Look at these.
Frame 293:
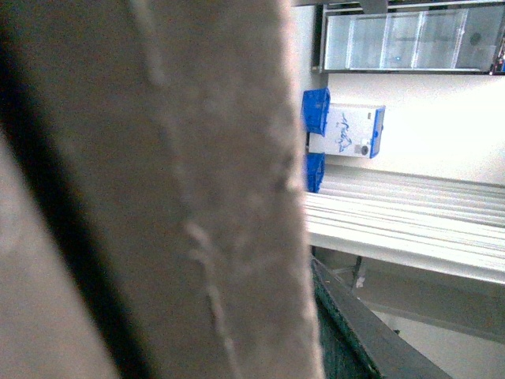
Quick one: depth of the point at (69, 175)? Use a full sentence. By my estimate, the point at (69, 175) is 6.1 centimeters from the camera.
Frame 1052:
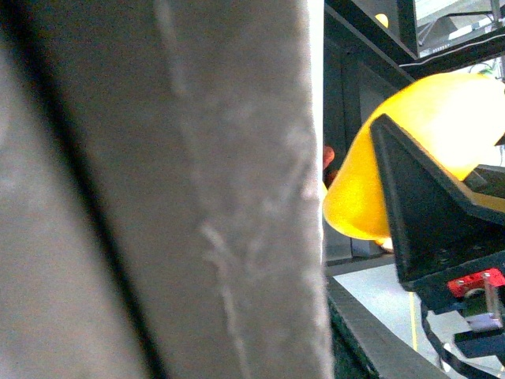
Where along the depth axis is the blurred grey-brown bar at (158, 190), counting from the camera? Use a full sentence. The z-distance from the camera to the blurred grey-brown bar at (158, 190) is 5.9 centimeters.
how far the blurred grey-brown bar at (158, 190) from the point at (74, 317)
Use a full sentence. The estimated distance from the point at (74, 317) to the blurred grey-brown bar at (158, 190) is 2.8 centimeters.
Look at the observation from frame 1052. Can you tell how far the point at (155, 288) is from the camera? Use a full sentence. The distance between the camera and the point at (155, 288) comes out to 6.4 centimeters.
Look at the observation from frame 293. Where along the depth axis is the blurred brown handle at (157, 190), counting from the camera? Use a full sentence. The blurred brown handle at (157, 190) is at a depth of 6.2 centimeters.
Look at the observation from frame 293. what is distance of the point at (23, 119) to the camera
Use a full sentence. The point at (23, 119) sits 5.8 centimeters from the camera.
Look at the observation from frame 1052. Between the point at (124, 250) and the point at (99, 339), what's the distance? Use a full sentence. In the real scene, the point at (124, 250) and the point at (99, 339) are separated by 1.8 centimeters, point to point.
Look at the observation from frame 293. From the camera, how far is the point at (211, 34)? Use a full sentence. The point at (211, 34) is at a depth of 5.5 centimeters.
